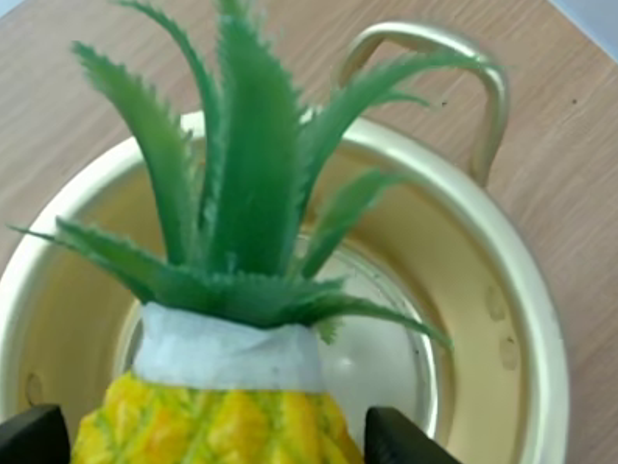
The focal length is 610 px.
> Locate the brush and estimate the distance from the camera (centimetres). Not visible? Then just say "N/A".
N/A
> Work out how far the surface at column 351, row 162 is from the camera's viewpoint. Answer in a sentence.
It's about 18.4 centimeters away.
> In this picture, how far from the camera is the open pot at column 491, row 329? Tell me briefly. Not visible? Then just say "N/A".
Approximately 17.9 centimeters.
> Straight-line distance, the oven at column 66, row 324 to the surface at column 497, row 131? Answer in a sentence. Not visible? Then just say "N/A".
N/A
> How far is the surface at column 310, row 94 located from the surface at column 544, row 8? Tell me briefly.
roughly 11.1 centimeters
